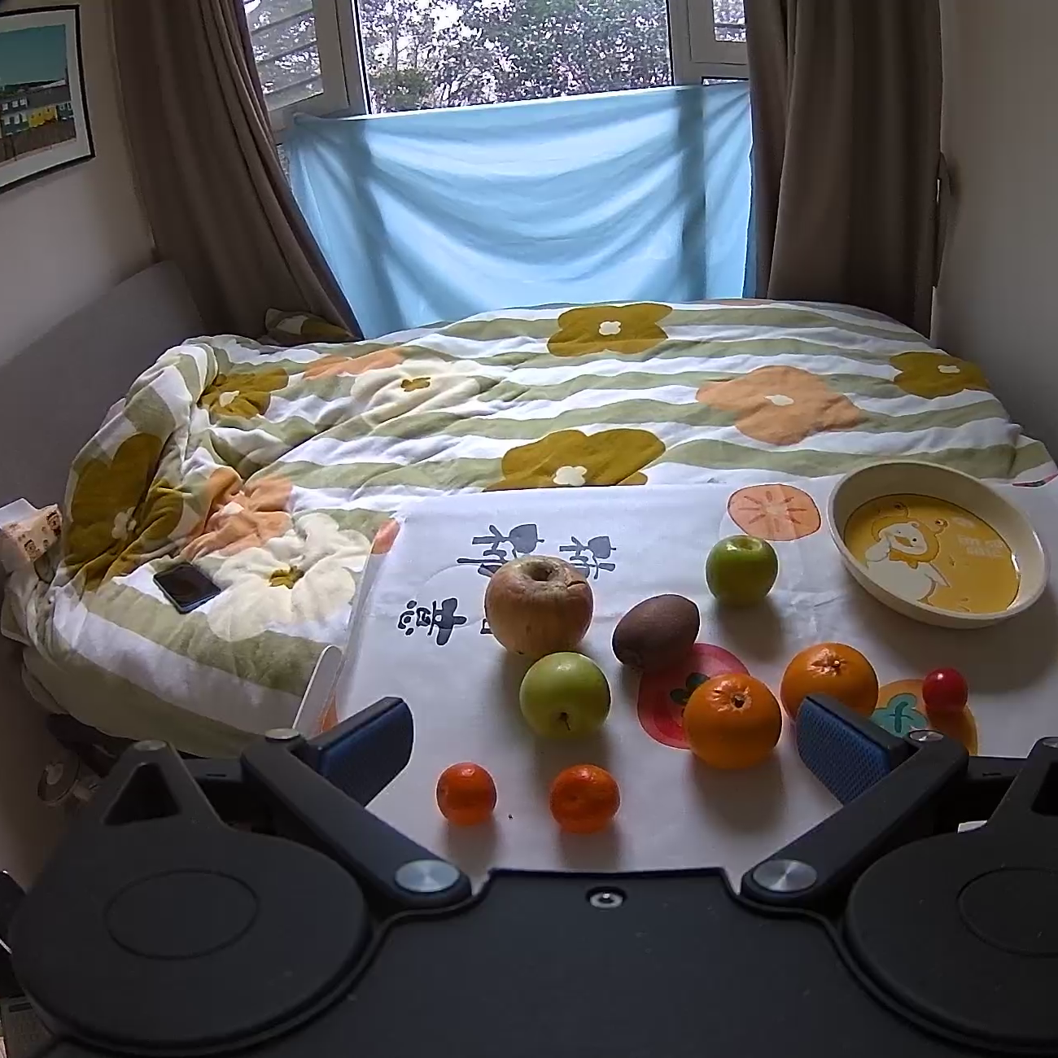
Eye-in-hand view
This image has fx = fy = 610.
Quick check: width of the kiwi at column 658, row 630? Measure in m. 0.064
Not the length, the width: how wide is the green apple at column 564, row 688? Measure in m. 0.054
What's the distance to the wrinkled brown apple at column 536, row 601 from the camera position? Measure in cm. 38.2
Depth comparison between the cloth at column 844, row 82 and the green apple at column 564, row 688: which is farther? cloth
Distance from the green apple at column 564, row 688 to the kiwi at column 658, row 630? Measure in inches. 3.1
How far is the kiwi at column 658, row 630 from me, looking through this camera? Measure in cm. 39.6
